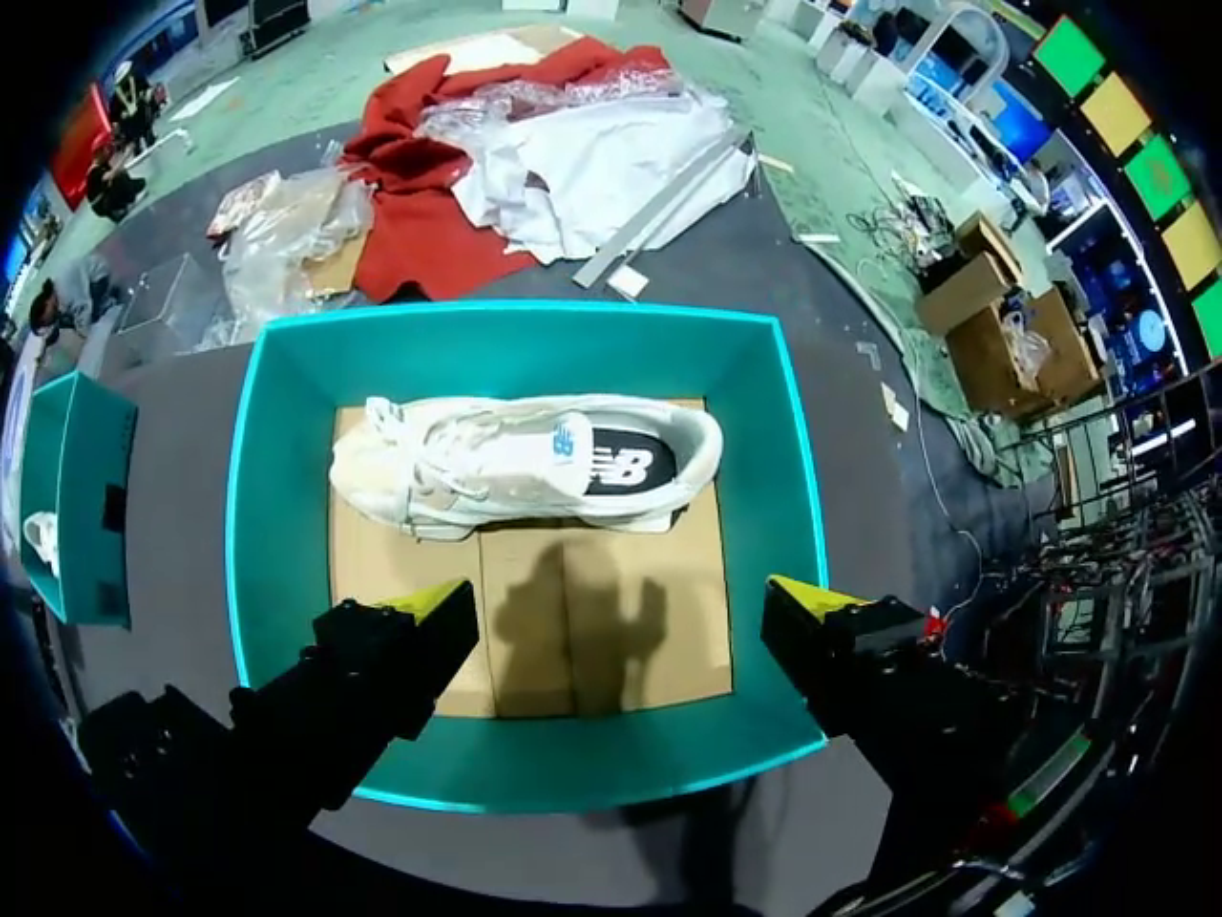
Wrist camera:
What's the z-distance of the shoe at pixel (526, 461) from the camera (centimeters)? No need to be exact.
24

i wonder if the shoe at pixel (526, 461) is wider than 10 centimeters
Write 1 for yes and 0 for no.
0

